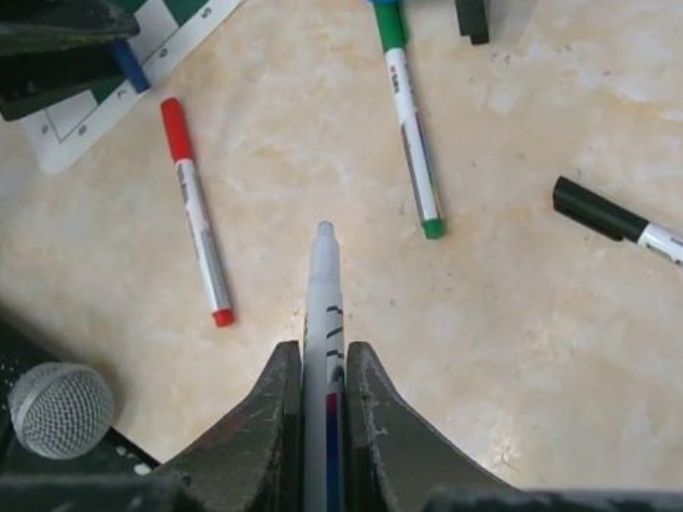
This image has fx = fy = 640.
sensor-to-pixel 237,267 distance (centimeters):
34.9
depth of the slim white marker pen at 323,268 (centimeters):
17.1
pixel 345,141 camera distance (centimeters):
33.6
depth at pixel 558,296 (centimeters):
27.9
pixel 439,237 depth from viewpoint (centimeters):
30.4
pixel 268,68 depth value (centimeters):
36.5
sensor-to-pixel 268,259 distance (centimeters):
34.2
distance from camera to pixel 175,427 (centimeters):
34.7
